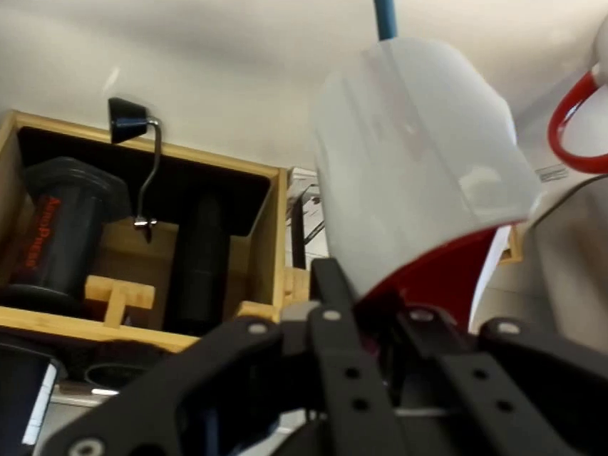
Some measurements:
From the look of it, the spot at <104, 33> is 37.4 centimeters from the camera.
The broken mug at <408, 144> sits 15.1 centimeters from the camera.
Seen from the camera, of the spot at <116, 102> and the spot at <591, 318> the further one is the spot at <591, 318>.
The estimated depth of the spot at <571, 122> from the camera is 42.7 centimeters.
The distance between the lens and the spot at <63, 90> is 41.5 centimeters.
The z-distance from the camera to the spot at <37, 317> is 34.8 centimeters.
The distance from the camera to the spot at <56, 318> comes out to 35.2 centimeters.
